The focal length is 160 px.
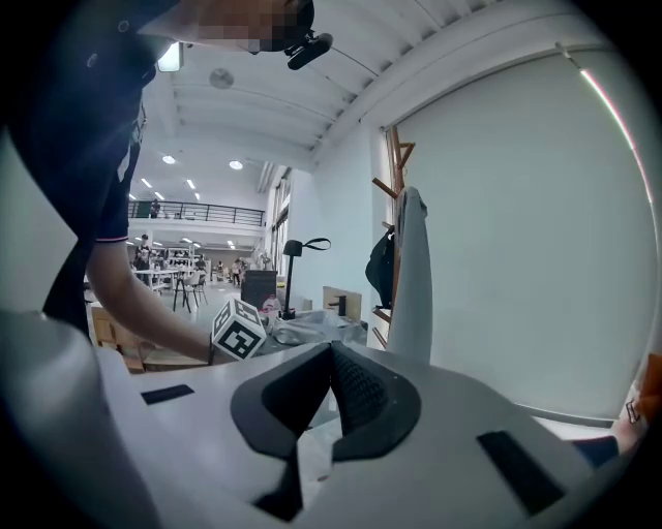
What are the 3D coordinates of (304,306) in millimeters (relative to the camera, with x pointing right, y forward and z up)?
(-380, 2050, -562)

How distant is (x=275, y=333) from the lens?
0.931ft

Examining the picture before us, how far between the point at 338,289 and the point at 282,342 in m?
1.163

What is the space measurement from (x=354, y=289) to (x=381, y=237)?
1.575 ft

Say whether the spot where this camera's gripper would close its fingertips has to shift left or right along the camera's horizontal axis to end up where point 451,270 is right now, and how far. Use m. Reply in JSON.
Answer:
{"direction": "right", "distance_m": 0.743}

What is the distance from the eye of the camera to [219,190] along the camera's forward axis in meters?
4.620

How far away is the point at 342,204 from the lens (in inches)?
58.80

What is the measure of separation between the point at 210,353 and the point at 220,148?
2.423 m

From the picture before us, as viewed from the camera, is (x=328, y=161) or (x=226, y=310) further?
(x=328, y=161)

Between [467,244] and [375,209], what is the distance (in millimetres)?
684

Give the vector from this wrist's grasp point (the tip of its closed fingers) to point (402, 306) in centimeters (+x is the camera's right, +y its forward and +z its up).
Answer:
(11.3, 11.2, -0.9)

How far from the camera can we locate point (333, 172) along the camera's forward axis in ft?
5.500

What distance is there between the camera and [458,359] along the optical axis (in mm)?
720

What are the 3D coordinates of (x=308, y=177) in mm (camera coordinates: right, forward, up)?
(-390, 2323, 1430)

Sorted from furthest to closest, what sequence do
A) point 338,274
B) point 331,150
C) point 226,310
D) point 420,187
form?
point 331,150
point 338,274
point 420,187
point 226,310

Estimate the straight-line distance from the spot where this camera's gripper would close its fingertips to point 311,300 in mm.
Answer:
1905

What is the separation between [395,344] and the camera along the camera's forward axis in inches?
8.44

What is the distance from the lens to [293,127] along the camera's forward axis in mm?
1572

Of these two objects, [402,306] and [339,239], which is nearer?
[402,306]

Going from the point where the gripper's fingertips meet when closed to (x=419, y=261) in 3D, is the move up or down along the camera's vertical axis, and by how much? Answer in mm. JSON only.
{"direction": "up", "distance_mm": 58}

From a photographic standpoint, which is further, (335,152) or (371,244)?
(335,152)

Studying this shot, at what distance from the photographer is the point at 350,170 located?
55.76 inches

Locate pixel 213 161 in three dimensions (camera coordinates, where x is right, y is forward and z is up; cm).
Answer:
(-420.0, 409.5, 364.9)

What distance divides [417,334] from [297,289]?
2339 mm

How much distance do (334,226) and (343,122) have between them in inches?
47.69

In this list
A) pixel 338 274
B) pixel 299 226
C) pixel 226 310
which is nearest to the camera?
pixel 226 310

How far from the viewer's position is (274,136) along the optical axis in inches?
67.37
